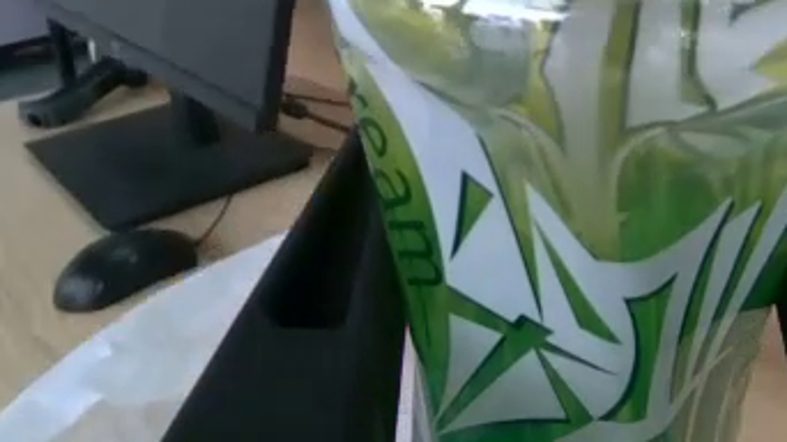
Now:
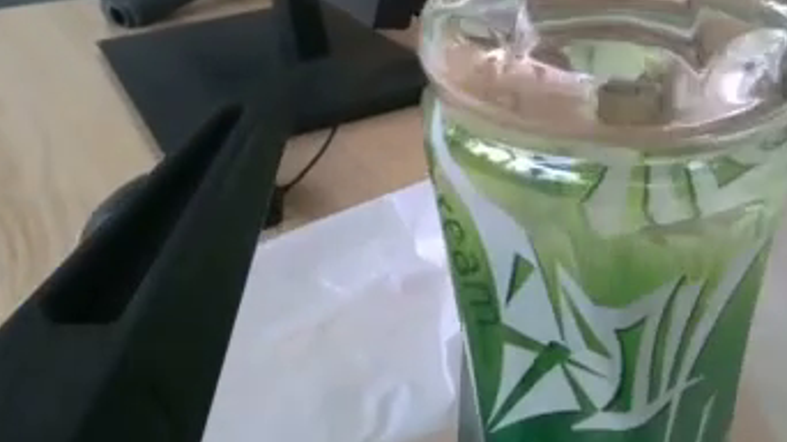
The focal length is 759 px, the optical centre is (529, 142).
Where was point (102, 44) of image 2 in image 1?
[29, 145]
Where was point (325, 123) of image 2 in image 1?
[222, 192]
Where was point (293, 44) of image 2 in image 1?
[190, 136]
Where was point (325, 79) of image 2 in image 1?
[219, 161]
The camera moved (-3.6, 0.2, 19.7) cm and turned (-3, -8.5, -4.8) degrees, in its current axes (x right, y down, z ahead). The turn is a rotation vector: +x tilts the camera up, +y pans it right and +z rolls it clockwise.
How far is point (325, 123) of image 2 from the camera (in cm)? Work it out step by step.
Match in image 1: (222, 192)
Lens distortion: small
Without the rotation = (222, 192) rotated by (3, 8.5, 4.8) degrees = (345, 131)
Disparity in x = 345 - 325 = 20 px
Pixels from centre = 345 - 529 = -184 px
Depth = (focal length * move right - pixels from centre * move ahead) / disparity = (759 * (-3.6) - (-184) * 19.7) / 20 = (-2732.4 - (-3624.8)) / 20 = 892.4 / 20 = 44.6 cm
